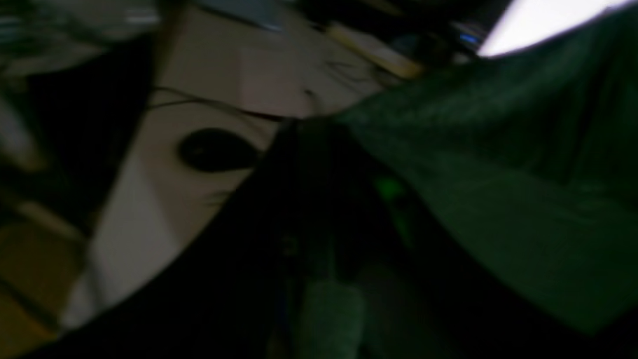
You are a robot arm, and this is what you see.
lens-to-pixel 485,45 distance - 65.6 centimeters
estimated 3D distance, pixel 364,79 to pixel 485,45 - 31.8 centimeters
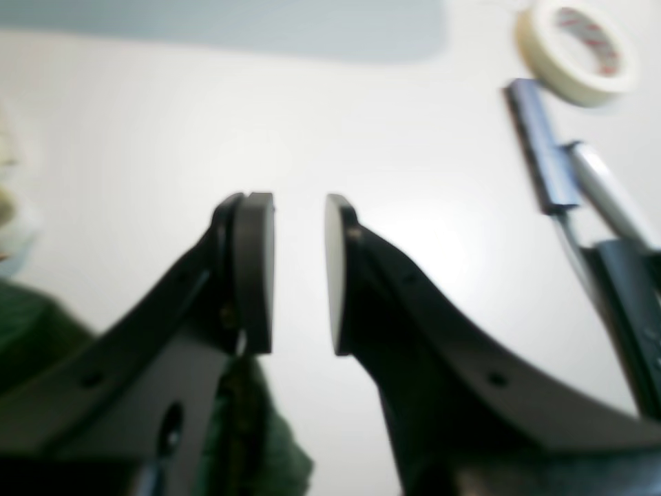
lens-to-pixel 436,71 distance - 32.8 centimeters
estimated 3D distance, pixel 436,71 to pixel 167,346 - 33.4 centimeters
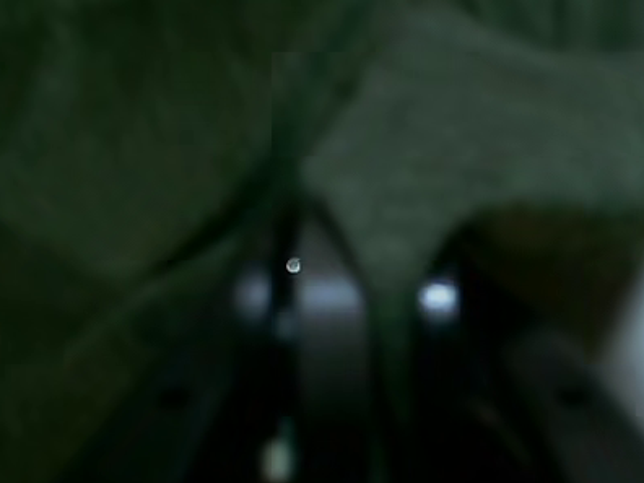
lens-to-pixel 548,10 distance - 20.5 centimeters
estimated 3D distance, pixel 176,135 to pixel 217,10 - 3.5 centimeters
